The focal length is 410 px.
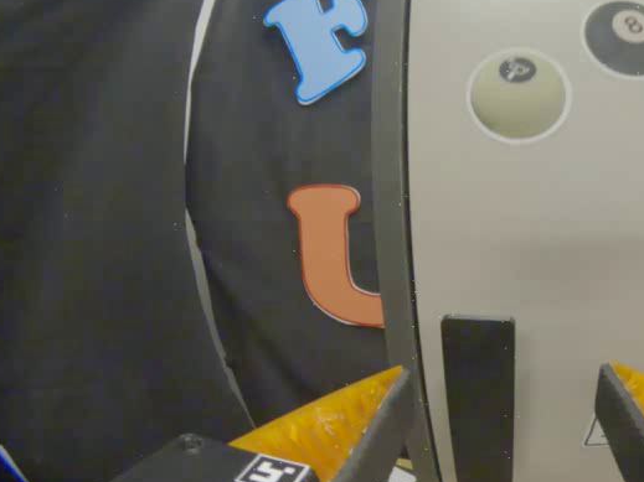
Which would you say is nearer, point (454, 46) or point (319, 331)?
point (454, 46)

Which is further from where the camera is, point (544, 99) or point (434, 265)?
point (434, 265)

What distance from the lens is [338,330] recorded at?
0.78 m

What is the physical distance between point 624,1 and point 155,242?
963mm

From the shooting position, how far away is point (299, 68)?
32.30 inches

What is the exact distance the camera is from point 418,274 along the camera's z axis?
199 mm

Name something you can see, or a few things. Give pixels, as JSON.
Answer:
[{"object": "matt dark handle", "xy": [478, 409]}]

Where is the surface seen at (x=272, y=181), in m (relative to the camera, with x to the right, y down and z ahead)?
(-0.111, -0.140, 0.863)

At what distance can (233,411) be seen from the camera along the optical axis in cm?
97.9

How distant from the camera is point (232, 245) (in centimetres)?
91.4

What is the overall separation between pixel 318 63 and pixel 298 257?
45.7 centimetres

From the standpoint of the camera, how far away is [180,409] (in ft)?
2.94

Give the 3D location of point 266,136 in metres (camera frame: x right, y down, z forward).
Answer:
(-0.136, -0.252, 0.872)

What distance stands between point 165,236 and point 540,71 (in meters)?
0.92

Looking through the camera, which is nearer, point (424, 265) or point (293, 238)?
point (424, 265)

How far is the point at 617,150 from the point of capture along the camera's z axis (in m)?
0.14

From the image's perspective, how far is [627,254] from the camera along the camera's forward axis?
0.14 m

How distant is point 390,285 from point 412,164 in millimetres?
72
